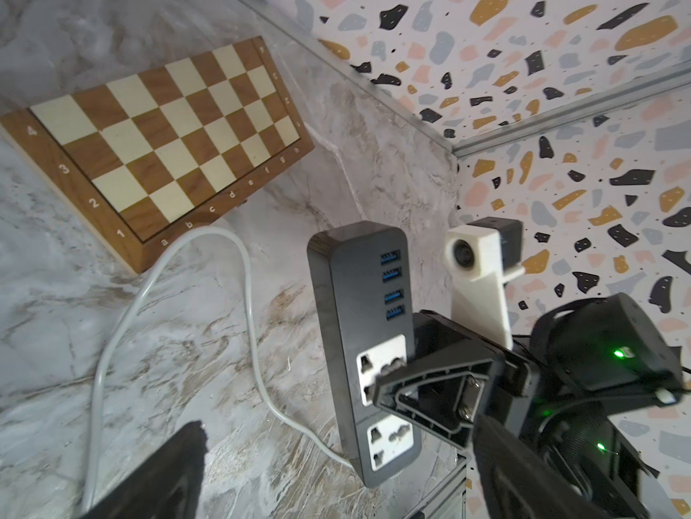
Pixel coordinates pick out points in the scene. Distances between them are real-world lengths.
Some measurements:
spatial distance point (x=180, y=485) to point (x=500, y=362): 18 cm
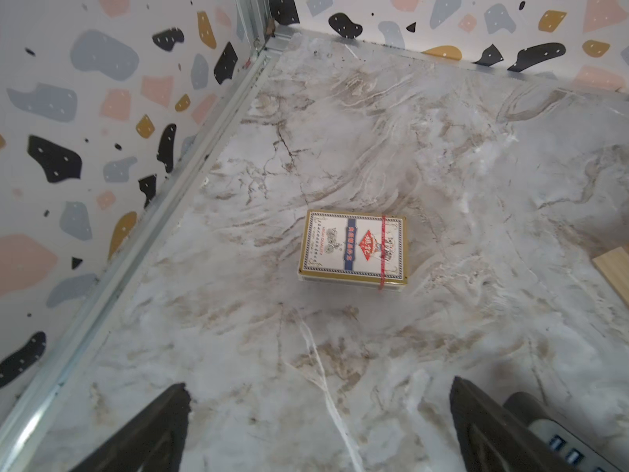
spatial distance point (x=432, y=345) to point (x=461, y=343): 2 cm
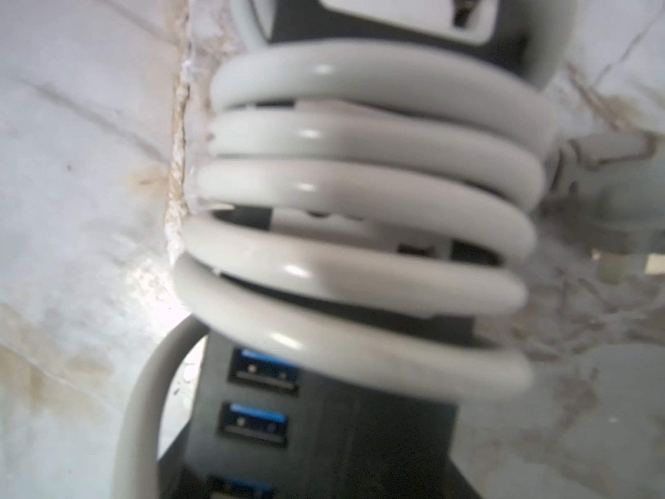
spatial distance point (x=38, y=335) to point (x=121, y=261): 4 cm
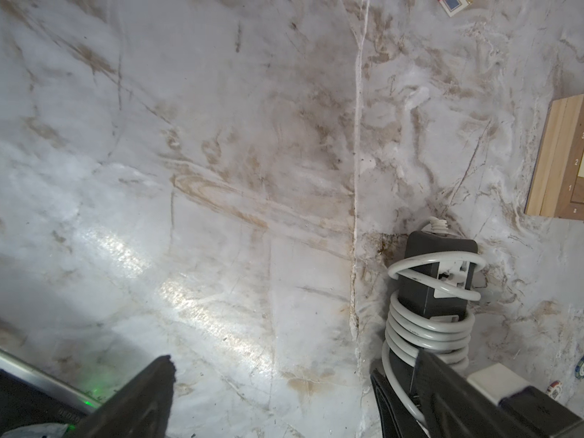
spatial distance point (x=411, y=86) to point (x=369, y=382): 29 cm
